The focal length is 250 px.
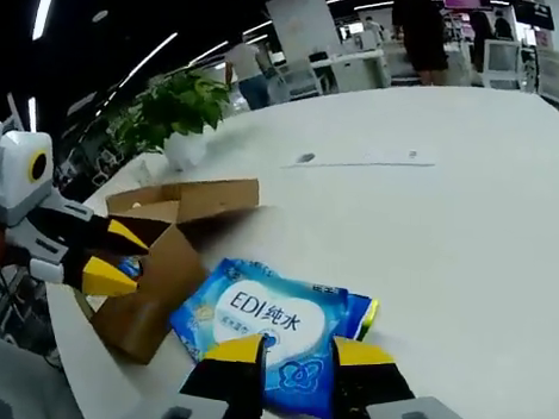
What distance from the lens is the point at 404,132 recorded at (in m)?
0.46

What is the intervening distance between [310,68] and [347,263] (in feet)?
10.71

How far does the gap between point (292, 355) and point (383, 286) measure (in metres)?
0.11

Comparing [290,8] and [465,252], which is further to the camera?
[290,8]

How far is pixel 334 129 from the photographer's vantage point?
0.60m

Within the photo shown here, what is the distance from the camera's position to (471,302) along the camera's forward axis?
16.2 cm

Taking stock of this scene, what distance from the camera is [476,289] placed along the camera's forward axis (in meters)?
0.17

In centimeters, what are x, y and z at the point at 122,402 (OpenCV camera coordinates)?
(-18.9, 21.9, 18.4)

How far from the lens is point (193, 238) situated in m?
0.41

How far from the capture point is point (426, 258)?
0.22m

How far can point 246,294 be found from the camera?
23.0 centimetres

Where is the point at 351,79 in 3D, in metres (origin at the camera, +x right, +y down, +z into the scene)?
(0.841, -1.600, 2.690)

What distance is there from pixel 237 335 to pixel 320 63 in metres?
3.51

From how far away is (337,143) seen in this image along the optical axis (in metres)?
0.52

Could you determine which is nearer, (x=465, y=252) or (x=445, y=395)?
(x=445, y=395)

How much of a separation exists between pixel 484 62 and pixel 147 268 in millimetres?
2568

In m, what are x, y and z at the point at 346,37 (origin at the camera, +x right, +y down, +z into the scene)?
(1.372, -3.779, 4.425)

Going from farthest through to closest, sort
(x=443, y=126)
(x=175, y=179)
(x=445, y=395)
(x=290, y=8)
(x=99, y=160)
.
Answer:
(x=99, y=160) → (x=290, y=8) → (x=175, y=179) → (x=443, y=126) → (x=445, y=395)

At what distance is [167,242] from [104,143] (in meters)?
6.33

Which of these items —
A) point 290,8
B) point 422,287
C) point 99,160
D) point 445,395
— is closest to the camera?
point 445,395

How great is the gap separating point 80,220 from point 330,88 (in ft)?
11.38

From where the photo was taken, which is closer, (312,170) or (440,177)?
(440,177)

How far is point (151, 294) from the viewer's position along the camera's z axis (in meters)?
0.25
